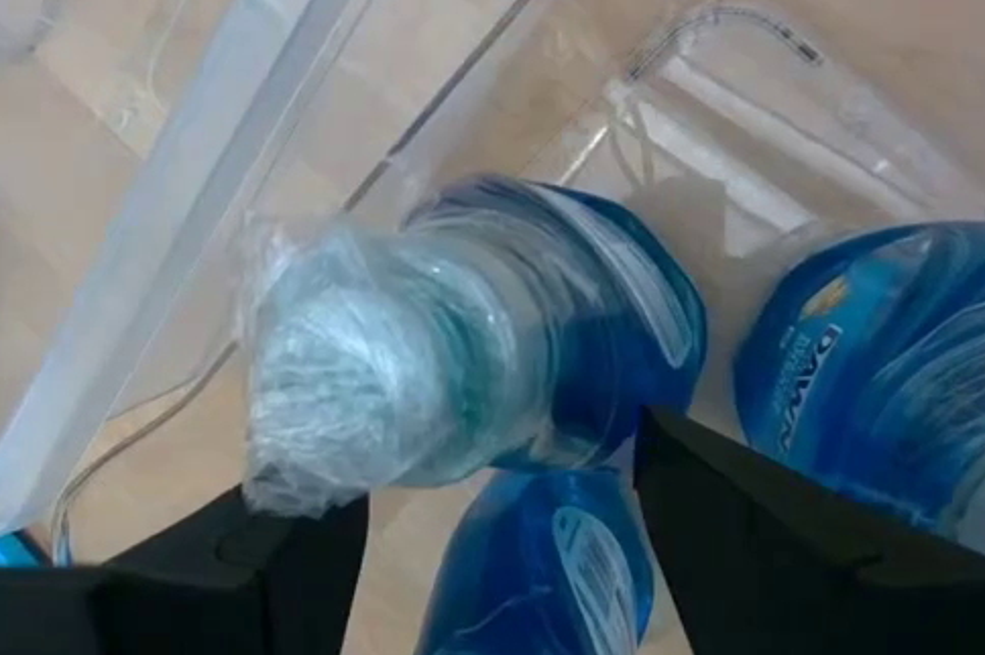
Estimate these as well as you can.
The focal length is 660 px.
Does the bottle located at (908, 359) lie on the left-hand or right-hand side of the gripper?
Answer: To grasp the bottle located at (908, 359), the jaws have to slide right.
On the wrist camera, does the arm need to shift up or down to be pointed dead at the bottle located at (908, 359)?
Answer: For pointing at the bottle located at (908, 359), the required shift in the wrist image is up.
